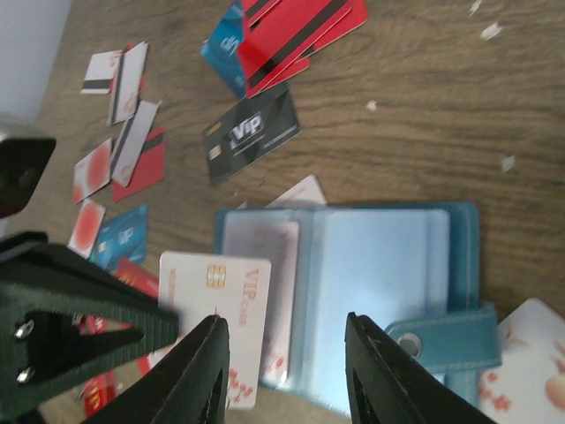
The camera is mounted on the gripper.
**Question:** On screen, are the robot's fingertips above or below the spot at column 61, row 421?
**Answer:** Above.

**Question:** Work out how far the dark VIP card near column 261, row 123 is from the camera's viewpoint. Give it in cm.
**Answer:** 24.2

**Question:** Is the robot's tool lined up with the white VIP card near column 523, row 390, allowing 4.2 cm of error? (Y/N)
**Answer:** N.

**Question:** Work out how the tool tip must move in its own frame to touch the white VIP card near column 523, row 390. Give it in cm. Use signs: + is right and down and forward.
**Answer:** [9.1, 4.6, 1.9]

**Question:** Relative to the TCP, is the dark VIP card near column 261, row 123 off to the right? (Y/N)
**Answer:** N.

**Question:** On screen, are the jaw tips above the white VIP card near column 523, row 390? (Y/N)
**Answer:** Y.

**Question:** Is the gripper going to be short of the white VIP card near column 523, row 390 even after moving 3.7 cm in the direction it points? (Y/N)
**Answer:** N.

